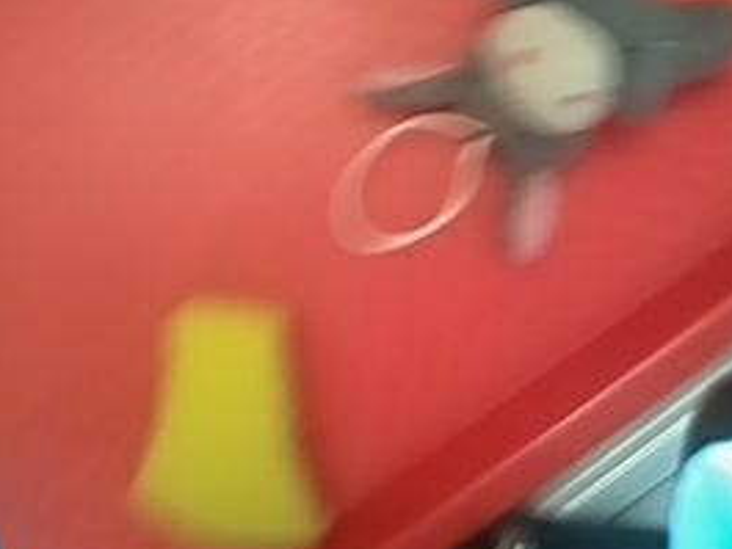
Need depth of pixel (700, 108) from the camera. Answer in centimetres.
Pixel (700, 108) sits about 24.6 centimetres away.
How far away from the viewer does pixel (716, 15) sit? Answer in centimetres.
That's 21.9 centimetres.
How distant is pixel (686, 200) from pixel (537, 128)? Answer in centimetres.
It comes to 5.5 centimetres.
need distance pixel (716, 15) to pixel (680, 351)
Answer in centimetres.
Approximately 8.5 centimetres.
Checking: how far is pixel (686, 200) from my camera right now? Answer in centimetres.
It's about 24.7 centimetres away.
